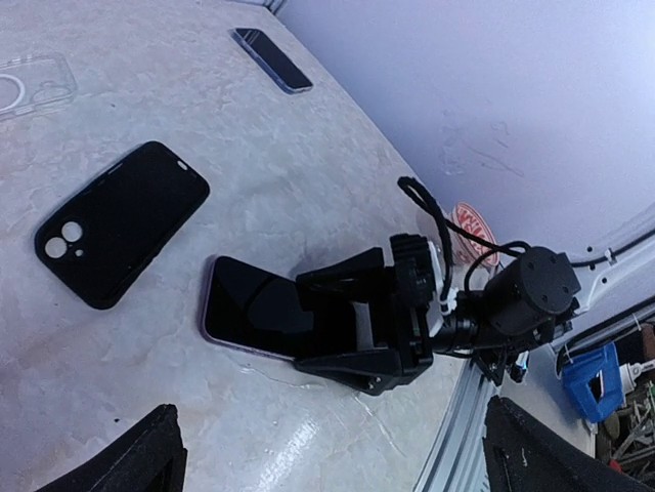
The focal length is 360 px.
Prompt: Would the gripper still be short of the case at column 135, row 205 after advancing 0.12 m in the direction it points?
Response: Yep.

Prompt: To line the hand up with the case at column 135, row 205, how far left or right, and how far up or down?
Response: You'd go 0.151 m left and 0.004 m up.

